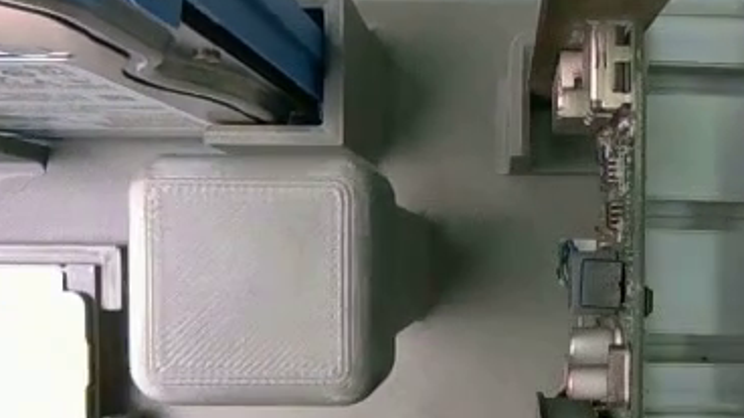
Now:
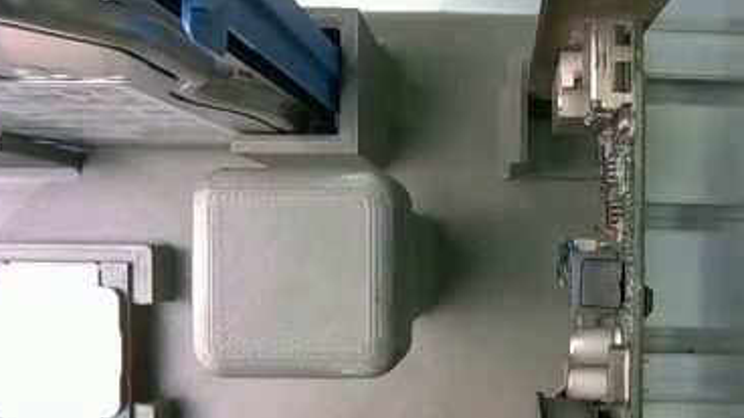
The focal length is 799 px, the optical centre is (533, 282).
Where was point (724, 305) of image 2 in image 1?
[738, 310]
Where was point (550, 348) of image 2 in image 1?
[551, 353]
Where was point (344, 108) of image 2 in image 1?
[328, 96]
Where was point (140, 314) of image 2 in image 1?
[109, 320]
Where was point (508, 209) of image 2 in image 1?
[508, 206]
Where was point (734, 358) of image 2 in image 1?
out of view
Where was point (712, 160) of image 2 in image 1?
[728, 154]
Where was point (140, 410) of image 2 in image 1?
out of view
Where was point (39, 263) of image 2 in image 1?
out of view
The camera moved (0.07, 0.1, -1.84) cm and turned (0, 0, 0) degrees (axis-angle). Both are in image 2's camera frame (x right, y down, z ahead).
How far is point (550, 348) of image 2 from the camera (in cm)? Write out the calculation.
Same point in image 1: (551, 353)
Lens distortion: small
Corrected for the turn = (551, 353) rotated by (0, 0, 0) degrees = (551, 353)
Shift in y = 353 - 348 = 5 px, too small to triangulate
Depth ~ 24.9 cm
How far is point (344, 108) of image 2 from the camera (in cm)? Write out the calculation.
Same point in image 1: (328, 96)
Lens distortion: small
Corrected for the turn = (328, 96) rotated by (0, 0, 0) degrees = (328, 96)
Shift in x = 328 - 344 = -16 px
Pixels from centre = 328 - 533 = -205 px
Depth = (focal length * move right - pixels from centre * move ahead) / shift = (799 * 0.07 - (-205) * (-1.84)) / (-16) = (55.93 - 377.2) / (-16) = -321.27 / (-16) = 20.1 cm
